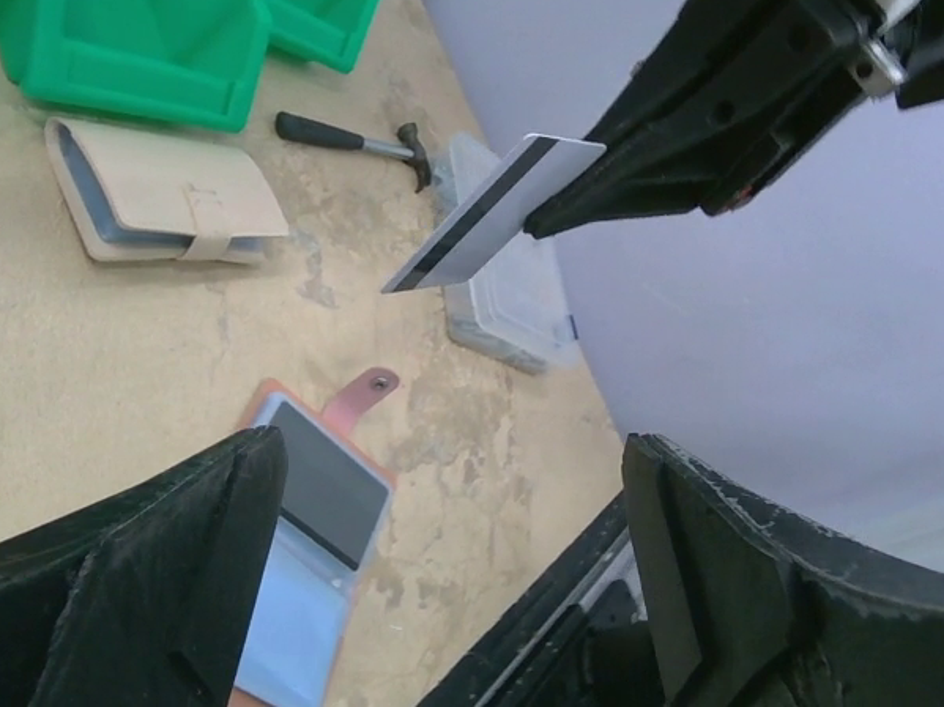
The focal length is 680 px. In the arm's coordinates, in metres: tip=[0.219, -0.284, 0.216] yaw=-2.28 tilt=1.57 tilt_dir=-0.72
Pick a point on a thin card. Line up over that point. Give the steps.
Thin card: at (549, 159)
Where the gripper would land: (39, 638)
Gap right in the image ≈ 0.027 m
Gap up in the image ≈ 0.122 m
Image right, in the arm's axes = (cos(yaw), sin(yaw)) = (cos(-2.28), sin(-2.28)) = (-0.651, -0.759)
Image up, in the arm's axes = (-sin(yaw), cos(yaw)) = (0.759, -0.651)
Move = gap right × image right + gap up × image up = 0.027 × (-0.651, -0.759) + 0.122 × (0.759, -0.651) = (0.075, -0.100) m
New position = tip + move = (0.219, -0.284) + (0.075, -0.100) = (0.294, -0.384) m
Length of the move = √(0.075² + (-0.100)²) = 0.125 m
Already lined up (within 0.02 m)? 0.125 ≥ 0.02, so no
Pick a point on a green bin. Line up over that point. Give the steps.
Green bin: at (131, 29)
Where the gripper would land: (39, 638)
Gap right in the image ≈ -0.090 m, ignoring height (the point only appears right of the landing spot because of the viewpoint)
Gap up in the image ≈ 0.320 m
Image right, in the arm's axes = (cos(yaw), sin(yaw)) = (cos(-2.28), sin(-2.28)) = (-0.651, -0.759)
Image up, in the arm's axes = (-sin(yaw), cos(yaw)) = (0.759, -0.651)
Move = gap right × image right + gap up × image up = -0.090 × (-0.651, -0.759) + 0.320 × (0.759, -0.651) = (0.301, -0.140) m
New position = tip + move = (0.219, -0.284) + (0.301, -0.140) = (0.520, -0.424) m
Length of the move = √(0.301² + (-0.140)²) = 0.332 m
Already lined up (within 0.02 m)? 0.332 ≥ 0.02, so no
